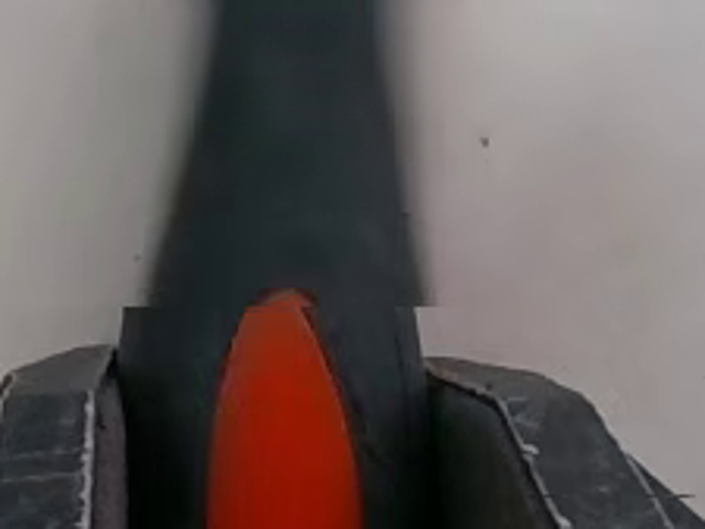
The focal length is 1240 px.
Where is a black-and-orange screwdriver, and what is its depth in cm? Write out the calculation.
Location: (286, 395)
Endpoints: (152, 284), (418, 276)
Size in the image = sqrt((418 - 152)^2 + (284 - 276)^2) = 266 px
True size ≈ 2.1 cm
Depth = focal length * true size / size in the image = 1240 * 2.1 / 266 = 9.8 cm
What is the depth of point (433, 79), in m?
0.105
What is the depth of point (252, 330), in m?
0.093
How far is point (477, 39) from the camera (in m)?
0.106
